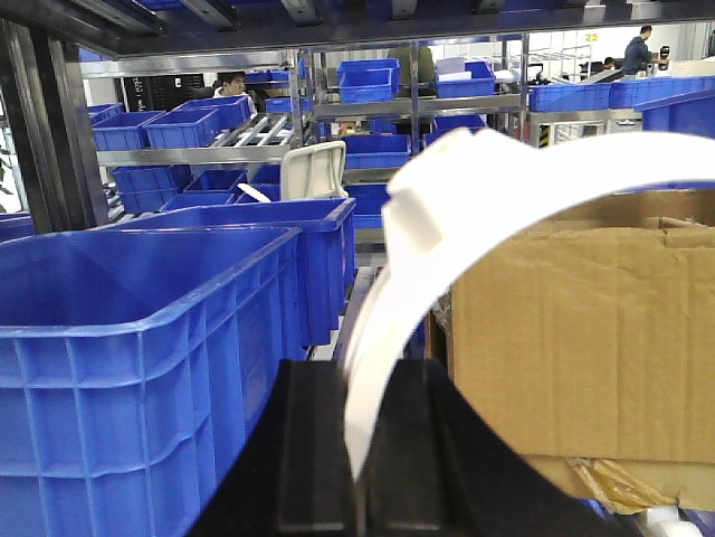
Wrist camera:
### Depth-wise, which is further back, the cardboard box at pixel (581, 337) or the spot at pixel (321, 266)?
The spot at pixel (321, 266), I'd say.

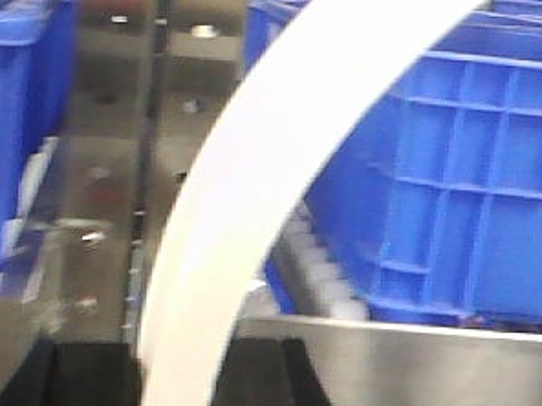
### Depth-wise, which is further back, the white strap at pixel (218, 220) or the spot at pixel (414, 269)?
The spot at pixel (414, 269), I'd say.

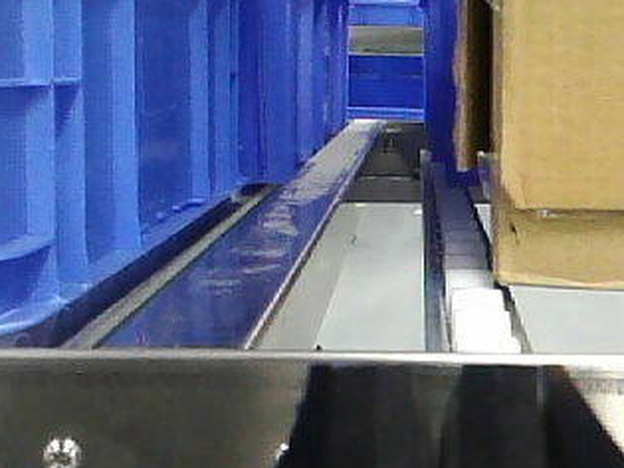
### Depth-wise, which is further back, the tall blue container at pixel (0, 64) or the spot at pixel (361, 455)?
The tall blue container at pixel (0, 64), I'd say.

